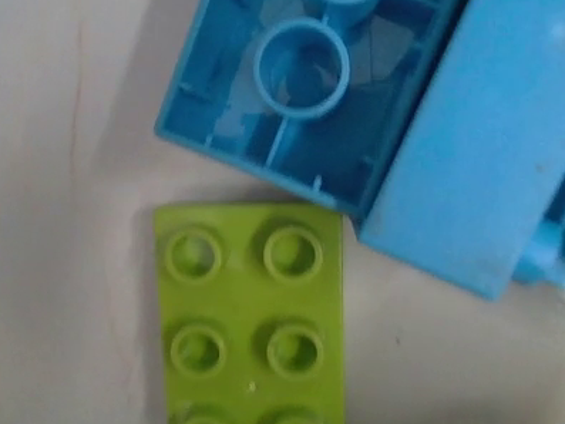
### Please report the distance between the lens and the point at column 417, row 222. Measure in mm. No need to be exact.
69

### I need to know if the point at column 387, row 207 is closer than 100 mm to the camera. Reply YES or NO.
YES

### What depth would a depth sensor at the camera report for the point at column 394, row 155? Measure in mm. No need to be exact.
75

### Looking at this photo, is the point at column 436, row 128 farther from the camera than the point at column 535, row 382? Reply YES or NO.
NO

### how far the point at column 535, row 382 from the point at column 417, row 222
Measure in mm. No need to be exact.
52

